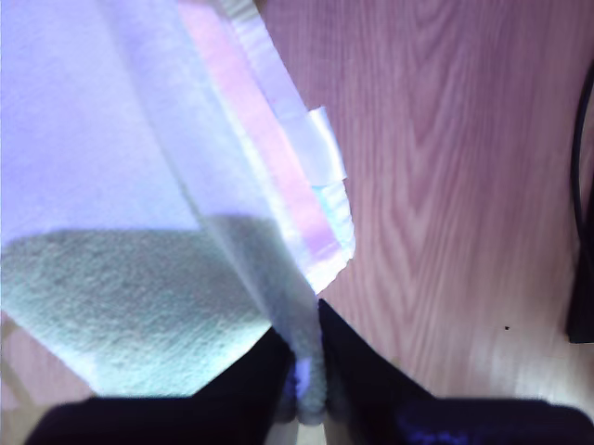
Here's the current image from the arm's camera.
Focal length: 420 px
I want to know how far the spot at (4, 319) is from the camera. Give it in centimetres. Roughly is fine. 14 centimetres.
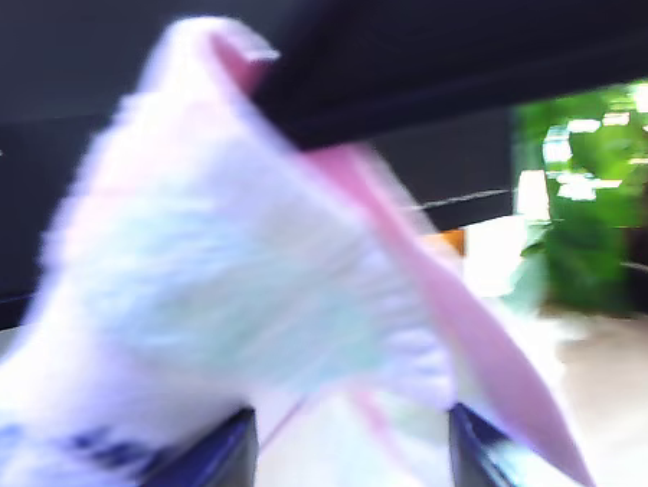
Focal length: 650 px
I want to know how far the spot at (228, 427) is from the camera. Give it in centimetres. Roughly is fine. 12 centimetres.
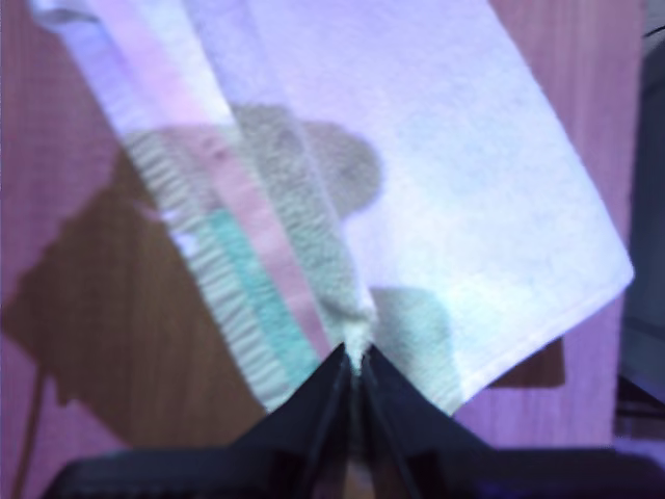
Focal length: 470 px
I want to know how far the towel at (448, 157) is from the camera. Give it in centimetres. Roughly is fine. 17 centimetres.
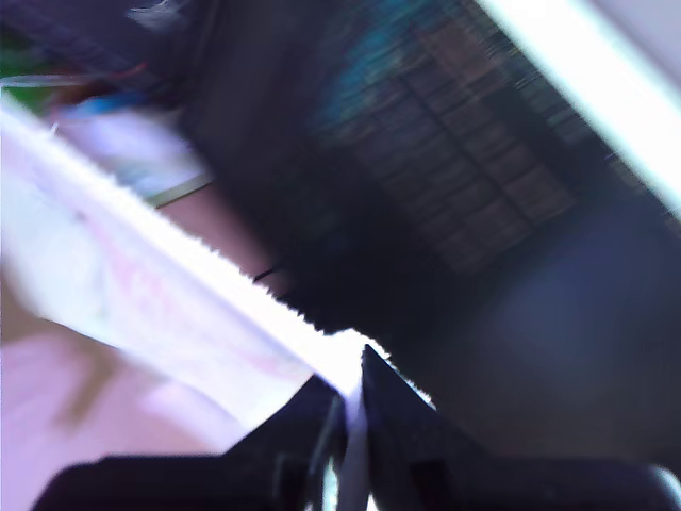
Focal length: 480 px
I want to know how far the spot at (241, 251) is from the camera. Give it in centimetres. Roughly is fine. 56 centimetres.
